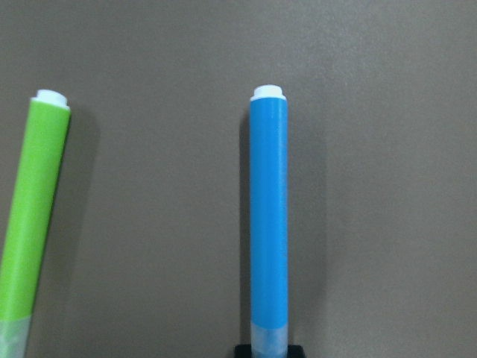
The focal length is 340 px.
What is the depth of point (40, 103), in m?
0.143
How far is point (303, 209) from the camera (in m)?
0.158
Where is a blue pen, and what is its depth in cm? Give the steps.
Position in the image: (269, 111)
Edges: (250, 221), (286, 221)
Size in the image = 286 − 250 = 36 px
Real size ≈ 1.5 cm
Depth = focal length × real size / size in the image = 340 × 1.5 / 36 = 14.2 cm
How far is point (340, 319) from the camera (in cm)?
15.7
